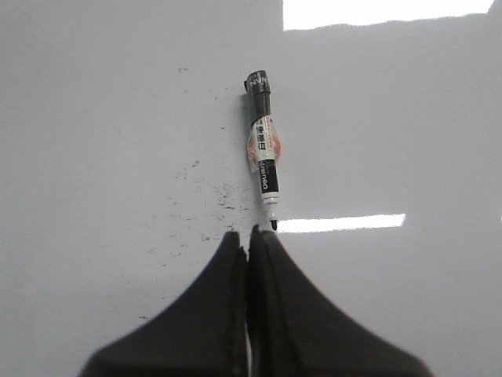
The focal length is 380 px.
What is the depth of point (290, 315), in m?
0.073
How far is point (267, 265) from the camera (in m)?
0.098
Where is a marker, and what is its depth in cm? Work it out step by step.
Location: (263, 144)
Edges: (260, 70), (267, 215)
Size in pixels = √((267 - 260)² + (215 - 70)²) = 145 px
Actual size ≈ 12.4 cm
Depth = focal length · actual size / size in pixels = 380 · 12.4 / 145 = 32.5 cm
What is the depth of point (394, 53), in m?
0.364
